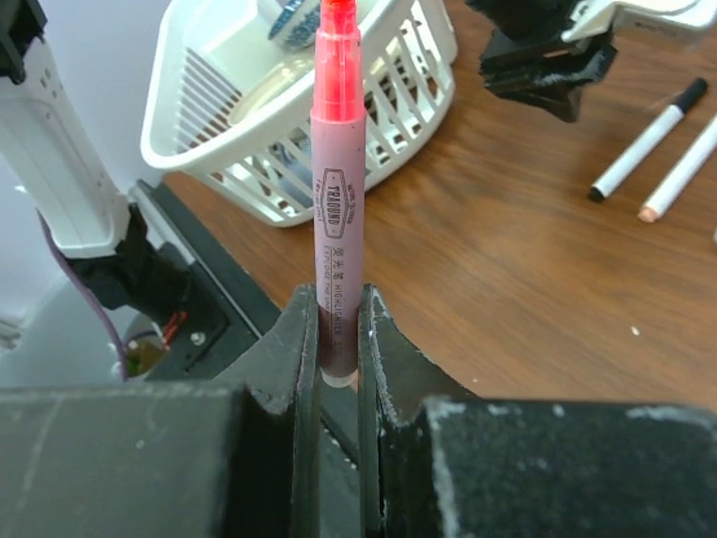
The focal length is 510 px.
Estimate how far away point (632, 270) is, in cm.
34.7
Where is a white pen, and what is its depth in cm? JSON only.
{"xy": [672, 117], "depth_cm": 37.8}
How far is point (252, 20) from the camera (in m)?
0.656
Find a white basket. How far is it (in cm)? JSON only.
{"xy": [218, 53], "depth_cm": 67.3}
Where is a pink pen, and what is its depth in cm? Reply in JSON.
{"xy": [339, 111], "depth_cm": 9.6}
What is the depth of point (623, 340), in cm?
32.9
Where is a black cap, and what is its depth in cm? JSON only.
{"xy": [698, 88], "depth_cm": 37.9}
